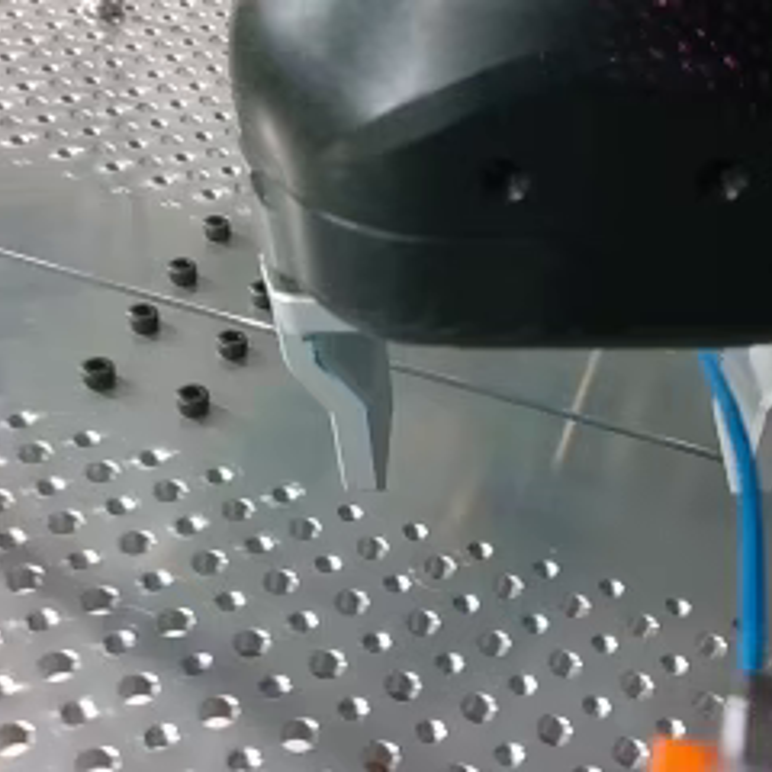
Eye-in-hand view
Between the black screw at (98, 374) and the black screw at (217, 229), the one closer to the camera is the black screw at (98, 374).
